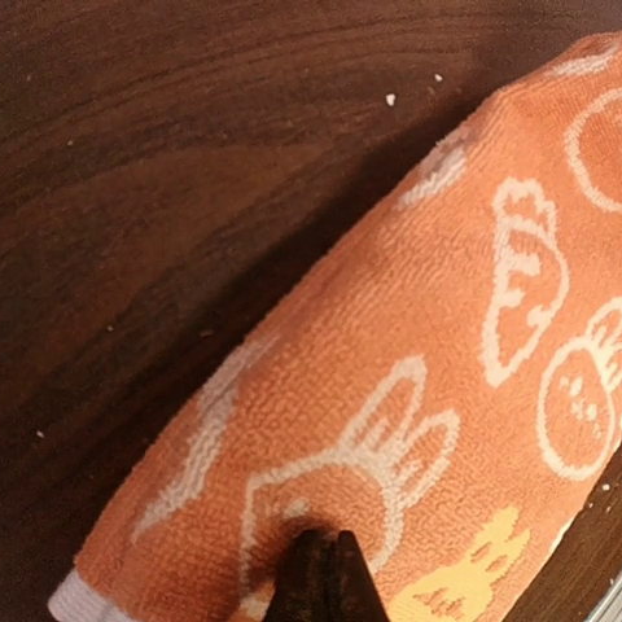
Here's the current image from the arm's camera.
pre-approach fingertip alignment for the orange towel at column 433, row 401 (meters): right by 0.02, up by 0.03
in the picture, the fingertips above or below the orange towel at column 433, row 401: below
